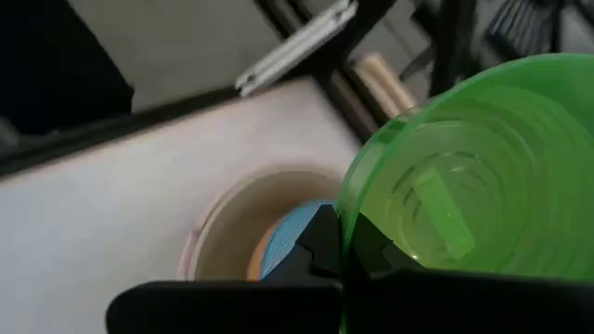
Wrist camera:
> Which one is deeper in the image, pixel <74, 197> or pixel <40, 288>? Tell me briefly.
That's pixel <74, 197>.
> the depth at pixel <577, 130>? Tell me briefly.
Roughly 124 millimeters.
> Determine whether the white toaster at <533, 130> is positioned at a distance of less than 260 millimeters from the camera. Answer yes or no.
This photo doesn't show any white toaster.
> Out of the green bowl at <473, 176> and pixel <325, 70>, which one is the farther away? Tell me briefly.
Pixel <325, 70> is further away.
